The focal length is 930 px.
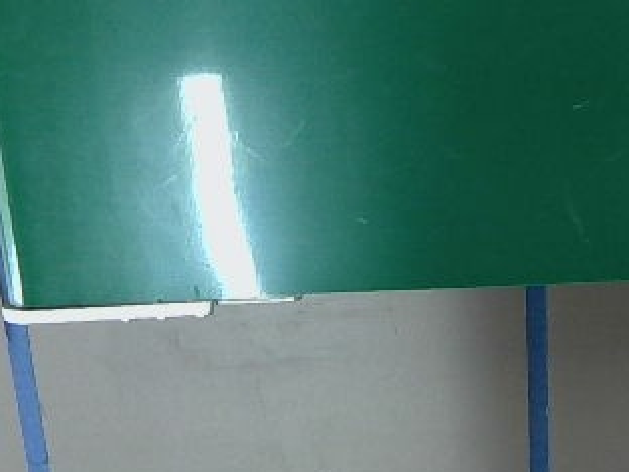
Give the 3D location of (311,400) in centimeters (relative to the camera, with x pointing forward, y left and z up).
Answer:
(45.4, 0.1, -7.8)

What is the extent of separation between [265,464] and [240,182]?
17.2 centimetres

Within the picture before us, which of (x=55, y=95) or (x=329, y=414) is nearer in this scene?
(x=55, y=95)

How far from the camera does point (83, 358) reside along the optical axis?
1.509ft

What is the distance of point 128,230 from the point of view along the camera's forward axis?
1.193 feet

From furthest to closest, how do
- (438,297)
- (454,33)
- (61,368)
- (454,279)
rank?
1. (61,368)
2. (438,297)
3. (454,279)
4. (454,33)

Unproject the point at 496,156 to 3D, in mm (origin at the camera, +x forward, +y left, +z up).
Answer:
(341, -67, 30)

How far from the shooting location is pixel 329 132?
346mm

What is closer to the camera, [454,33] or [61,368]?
[454,33]

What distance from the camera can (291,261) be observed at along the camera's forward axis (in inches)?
14.15

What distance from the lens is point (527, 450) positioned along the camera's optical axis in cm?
44.9

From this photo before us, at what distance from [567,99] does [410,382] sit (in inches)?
6.75

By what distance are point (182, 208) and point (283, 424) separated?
0.146 m

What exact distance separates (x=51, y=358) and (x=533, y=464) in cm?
23.5

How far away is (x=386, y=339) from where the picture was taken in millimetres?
442

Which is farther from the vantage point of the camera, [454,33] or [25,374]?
[25,374]

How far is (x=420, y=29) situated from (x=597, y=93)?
69 mm

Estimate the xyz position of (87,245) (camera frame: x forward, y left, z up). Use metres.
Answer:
(0.367, 0.084, -0.003)

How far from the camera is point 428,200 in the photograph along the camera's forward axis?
34.8 centimetres

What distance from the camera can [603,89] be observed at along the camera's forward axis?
12.99 inches

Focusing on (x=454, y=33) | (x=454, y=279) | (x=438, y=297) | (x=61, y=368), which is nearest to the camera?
(x=454, y=33)

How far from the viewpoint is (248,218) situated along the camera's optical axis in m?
0.358

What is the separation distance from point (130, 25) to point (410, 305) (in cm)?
17.9
